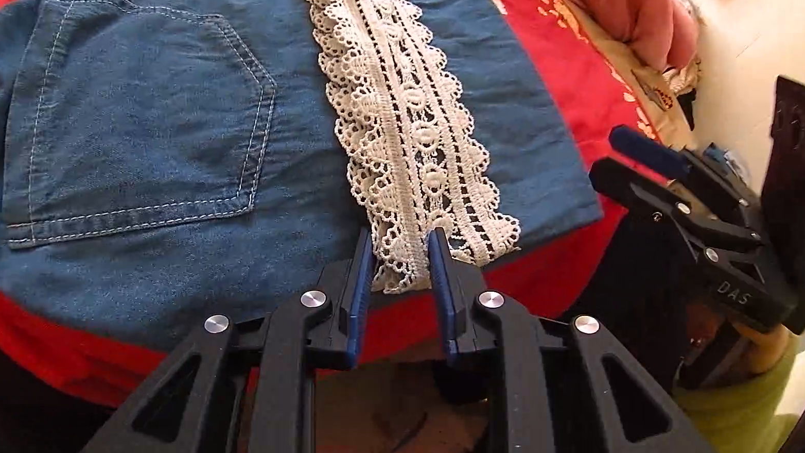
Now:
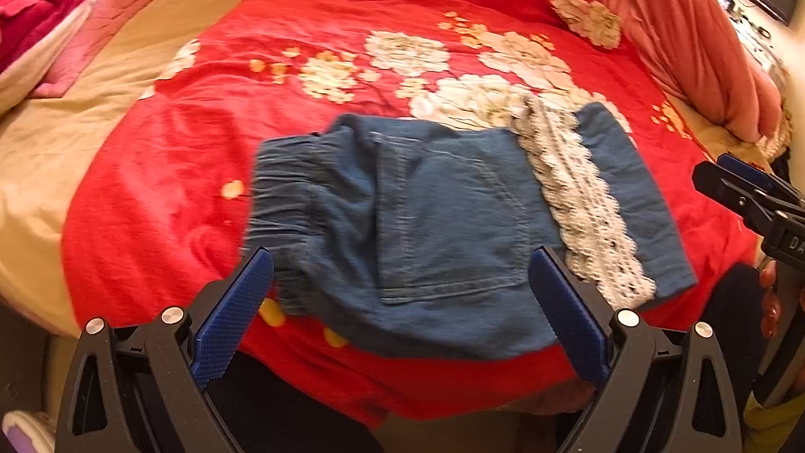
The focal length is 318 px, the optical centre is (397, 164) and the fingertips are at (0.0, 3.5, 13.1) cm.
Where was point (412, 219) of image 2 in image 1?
[53, 108]
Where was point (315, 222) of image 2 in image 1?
out of view
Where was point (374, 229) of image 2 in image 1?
[4, 132]
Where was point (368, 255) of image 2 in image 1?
out of view
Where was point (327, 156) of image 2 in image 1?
out of view
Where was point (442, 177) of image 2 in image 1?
[133, 39]
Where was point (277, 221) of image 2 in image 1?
out of view
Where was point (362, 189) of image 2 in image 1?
[1, 74]
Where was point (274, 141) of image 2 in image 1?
out of view
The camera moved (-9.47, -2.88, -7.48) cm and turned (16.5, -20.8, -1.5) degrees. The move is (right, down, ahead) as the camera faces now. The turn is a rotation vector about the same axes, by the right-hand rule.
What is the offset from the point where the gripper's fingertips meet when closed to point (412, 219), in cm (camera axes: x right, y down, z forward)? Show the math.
Same point in image 1: (53, 108)
Lens distortion: too large to triangulate
Depth by eye: about 17.0 cm
Right of the camera = (x - centre x) * depth / focal length = (412 - 397) * 17.0 / 318 = 0.8 cm
Down from the camera = (y - centre y) * depth / focal length = (219 - 164) * 17.0 / 318 = 2.9 cm
Offset = (right, down, depth) - fingertips = (0.8, 2.9, 17.0) - (0.0, 3.5, 13.1) = (0.8, -0.6, 3.9) cm
Is that point where the fingertips would close? no
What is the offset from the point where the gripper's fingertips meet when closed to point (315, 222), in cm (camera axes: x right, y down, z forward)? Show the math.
Same point in image 1: out of view, so can't triangulate
Depth by eye: about 14.3 cm
Right of the camera = (x - centre x) * depth / focal length = (315 - 397) * 14.3 / 318 = -3.7 cm
Down from the camera = (y - centre y) * depth / focal length = (222 - 164) * 14.3 / 318 = 2.6 cm
Offset = (right, down, depth) - fingertips = (-3.7, 2.6, 14.3) - (0.0, 3.5, 13.1) = (-3.7, -0.9, 1.2) cm
Is that point where the fingertips would close? maybe
